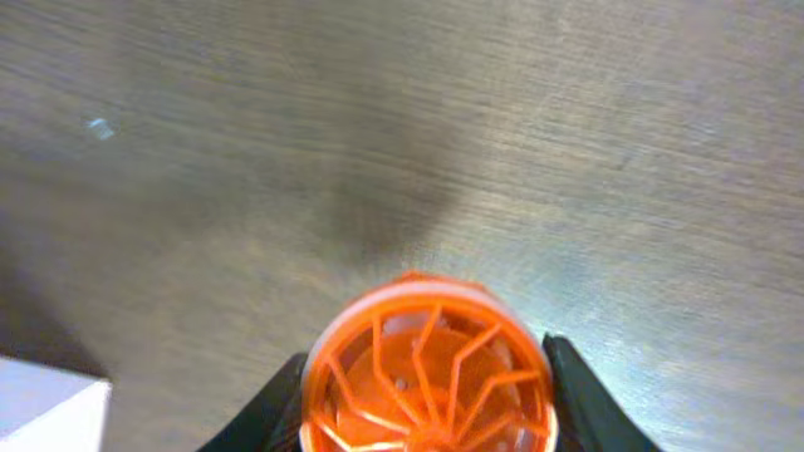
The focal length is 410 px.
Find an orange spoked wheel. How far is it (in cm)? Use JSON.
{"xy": [425, 382], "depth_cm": 7.7}
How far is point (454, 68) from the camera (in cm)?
13.5
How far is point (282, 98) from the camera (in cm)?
13.8
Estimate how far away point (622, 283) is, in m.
0.139
